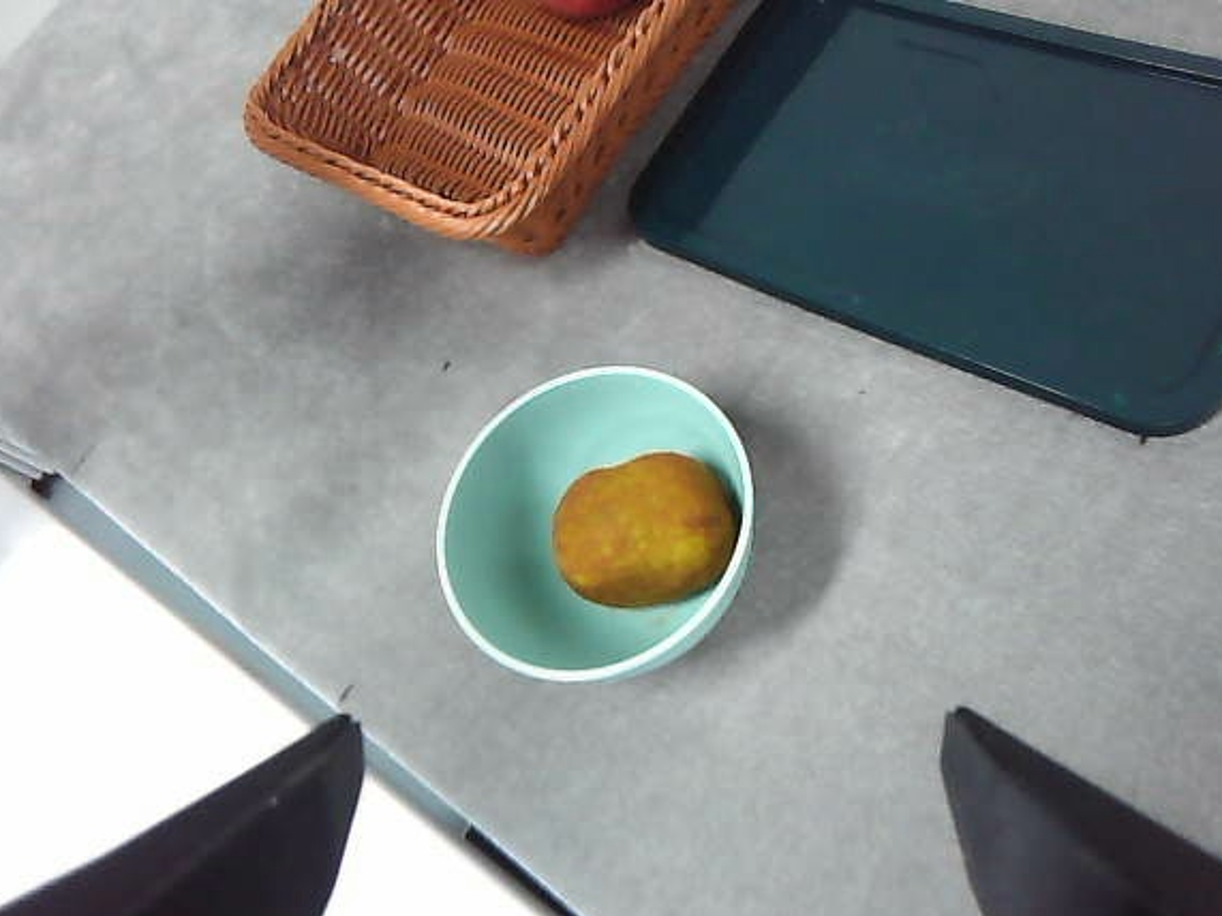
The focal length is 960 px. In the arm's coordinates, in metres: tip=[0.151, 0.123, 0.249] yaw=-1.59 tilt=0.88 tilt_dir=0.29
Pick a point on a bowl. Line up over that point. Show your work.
Bowl: pixel (497, 546)
Where the gripper would land: (888, 896)
Gap right in the picture ≈ -0.133 m
Gap up in the picture ≈ 0.125 m
Picture right, in the arm's axes = (cos(yaw), sin(yaw)) = (cos(-1.59), sin(-1.59)) = (-0.019, -1.000)
Picture up, in the arm's axes = (-sin(yaw), cos(yaw)) = (1.000, -0.019)
Move = gap right × picture right + gap up × picture up = -0.133 × (-0.019, -1.000) + 0.125 × (1.000, -0.019) = (0.128, 0.131) m
Target = tip + move = (0.151, 0.123) + (0.128, 0.131) = (0.279, 0.254) m
Length of the move = √(0.128² + 0.131²) = 0.183 m
Already lined up (within 0.02 m)? 0.183 ≥ 0.02, so no
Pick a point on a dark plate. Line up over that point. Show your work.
Dark plate: pixel (979, 193)
Where the gripper would land: (888, 896)
Gap right in the picture ≈ 0.064 m
Gap up in the picture ≈ 0.271 m
Picture right, in the arm's axes = (cos(yaw), sin(yaw)) = (cos(-1.59), sin(-1.59)) = (-0.019, -1.000)
Picture up, in the arm's axes = (-sin(yaw), cos(yaw)) = (1.000, -0.019)
Move = gap right × picture right + gap up × picture up = 0.064 × (-0.019, -1.000) + 0.271 × (1.000, -0.019) = (0.270, -0.069) m
Target = tip + move = (0.151, 0.123) + (0.270, -0.069) = (0.421, 0.054) m
Length of the move = √(0.270² + (-0.069)²) = 0.279 m
Already lined up (within 0.02 m)? 0.279 ≥ 0.02, so no
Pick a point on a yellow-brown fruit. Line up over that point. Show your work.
Yellow-brown fruit: pixel (640, 529)
Where the gripper would land: (888, 896)
Gap right in the picture ≈ -0.069 m
Gap up in the picture ≈ 0.119 m
Picture right, in the arm's axes = (cos(yaw), sin(yaw)) = (cos(-1.59), sin(-1.59)) = (-0.019, -1.000)
Picture up, in the arm's axes = (-sin(yaw), cos(yaw)) = (1.000, -0.019)
Move = gap right × picture right + gap up × picture up = -0.069 × (-0.019, -1.000) + 0.119 × (1.000, -0.019) = (0.120, 0.067) m
Target = tip + move = (0.151, 0.123) + (0.120, 0.067) = (0.271, 0.190) m
Length of the move = √(0.120² + 0.067²) = 0.137 m
Already lined up (within 0.02 m)? 0.137 ≥ 0.02, so no
